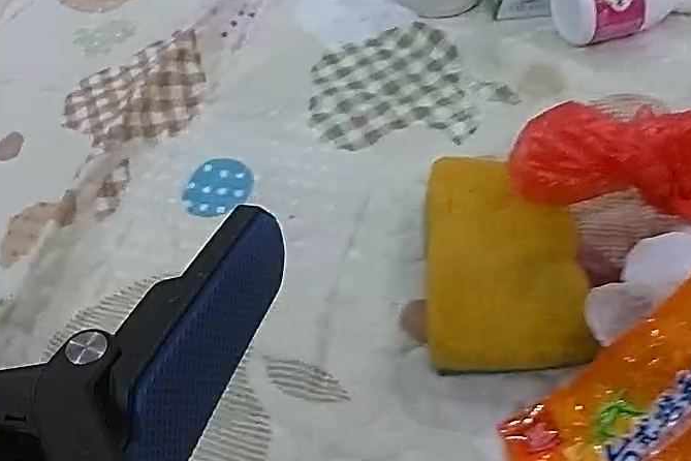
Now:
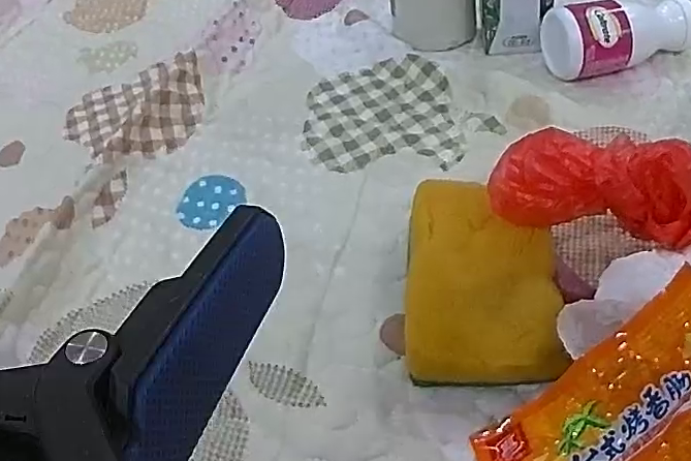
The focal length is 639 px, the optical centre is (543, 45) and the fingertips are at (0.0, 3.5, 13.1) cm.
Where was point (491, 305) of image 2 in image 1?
[516, 287]
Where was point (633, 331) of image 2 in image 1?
[665, 316]
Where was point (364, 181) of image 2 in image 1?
[375, 158]
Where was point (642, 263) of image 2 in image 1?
[672, 244]
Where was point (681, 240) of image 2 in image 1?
out of view
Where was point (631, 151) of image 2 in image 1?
[655, 125]
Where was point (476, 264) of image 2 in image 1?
[498, 244]
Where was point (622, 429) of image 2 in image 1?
[655, 416]
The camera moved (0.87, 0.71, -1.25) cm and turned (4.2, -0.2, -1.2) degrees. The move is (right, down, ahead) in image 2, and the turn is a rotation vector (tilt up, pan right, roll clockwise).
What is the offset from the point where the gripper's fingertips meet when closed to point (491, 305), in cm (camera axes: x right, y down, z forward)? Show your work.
In image 1: (516, 287)
Lens distortion: too large to triangulate
Depth ≈ 23.5 cm
Right of the camera ≈ -2.0 cm
Down from the camera ≈ 10.2 cm
From the fingertips = (right, down, depth) - fingertips = (-2.0, 10.2, 23.5) - (0.0, 3.5, 13.1) = (-2.0, 6.7, 10.4) cm
Between the fingers? no
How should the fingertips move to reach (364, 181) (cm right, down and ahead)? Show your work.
In image 1: (375, 158)
Lens distortion: too large to triangulate
Depth ≈ 33.2 cm
Right of the camera ≈ -9.8 cm
Down from the camera ≈ 7.4 cm
From the fingertips = (right, down, depth) - fingertips = (-9.8, 7.4, 33.2) - (0.0, 3.5, 13.1) = (-9.8, 3.9, 20.1) cm
Between the fingers? no
